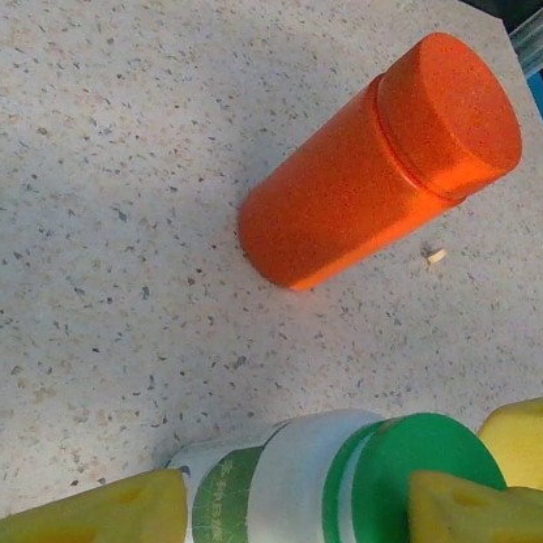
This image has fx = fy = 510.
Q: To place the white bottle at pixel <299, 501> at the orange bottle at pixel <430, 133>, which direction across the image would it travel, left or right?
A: right
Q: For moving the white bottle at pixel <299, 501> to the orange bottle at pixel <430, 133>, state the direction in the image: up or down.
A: up
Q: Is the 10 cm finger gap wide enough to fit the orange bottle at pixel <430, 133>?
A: yes
